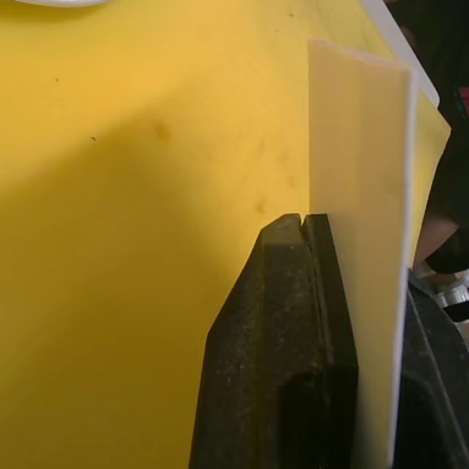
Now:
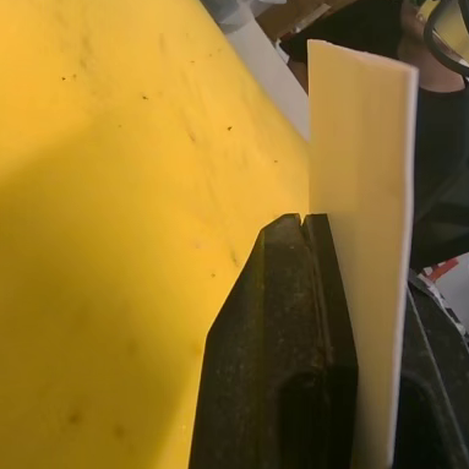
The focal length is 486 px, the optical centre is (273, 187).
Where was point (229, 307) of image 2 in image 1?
on the gripper
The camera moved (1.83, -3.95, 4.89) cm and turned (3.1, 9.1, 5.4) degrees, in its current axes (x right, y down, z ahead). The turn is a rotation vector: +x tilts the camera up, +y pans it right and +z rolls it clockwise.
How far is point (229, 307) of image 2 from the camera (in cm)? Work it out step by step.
Match in image 1: it moves with the camera, so can't triangulate
Depth: about 6.8 cm
